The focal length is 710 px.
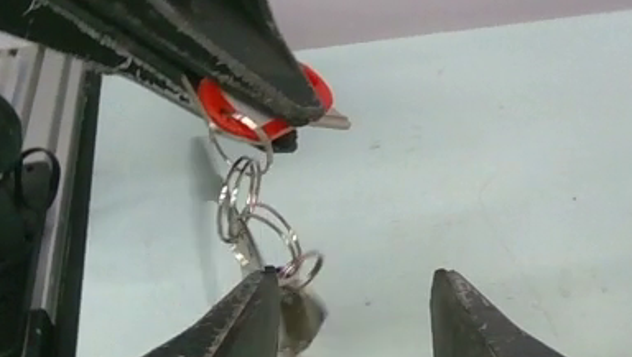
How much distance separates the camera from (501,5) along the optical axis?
82.1cm

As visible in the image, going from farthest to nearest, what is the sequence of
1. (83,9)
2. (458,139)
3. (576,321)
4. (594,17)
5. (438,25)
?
(438,25) → (594,17) → (458,139) → (576,321) → (83,9)

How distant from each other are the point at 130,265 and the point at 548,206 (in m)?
0.32

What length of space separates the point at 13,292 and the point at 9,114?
124 millimetres

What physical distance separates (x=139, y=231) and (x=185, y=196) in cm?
4.8

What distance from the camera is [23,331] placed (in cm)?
47.5

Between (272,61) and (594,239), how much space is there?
0.41 metres

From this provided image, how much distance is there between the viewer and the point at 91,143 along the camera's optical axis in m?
0.66

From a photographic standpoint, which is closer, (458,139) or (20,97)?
(458,139)

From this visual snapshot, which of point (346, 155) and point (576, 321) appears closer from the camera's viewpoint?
point (576, 321)

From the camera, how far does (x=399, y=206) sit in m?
0.55

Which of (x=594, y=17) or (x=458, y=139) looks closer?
(x=458, y=139)

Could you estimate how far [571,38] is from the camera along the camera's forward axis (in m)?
0.73

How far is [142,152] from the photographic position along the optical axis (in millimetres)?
628

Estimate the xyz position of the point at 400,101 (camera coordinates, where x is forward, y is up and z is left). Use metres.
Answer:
(0.660, 0.071, -0.080)

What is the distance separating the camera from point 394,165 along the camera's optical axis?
1.942 ft

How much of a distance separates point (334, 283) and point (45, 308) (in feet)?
0.66

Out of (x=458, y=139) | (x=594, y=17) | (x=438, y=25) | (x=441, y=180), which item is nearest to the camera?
(x=441, y=180)

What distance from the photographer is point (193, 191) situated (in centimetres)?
58.2

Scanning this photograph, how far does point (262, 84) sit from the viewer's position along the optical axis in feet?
0.56

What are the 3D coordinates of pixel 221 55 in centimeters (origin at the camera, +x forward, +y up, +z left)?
(16.9, 2.9, 2.2)

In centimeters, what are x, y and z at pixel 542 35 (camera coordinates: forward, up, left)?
(73.4, 15.0, -23.8)

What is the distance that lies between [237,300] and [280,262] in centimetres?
39.7
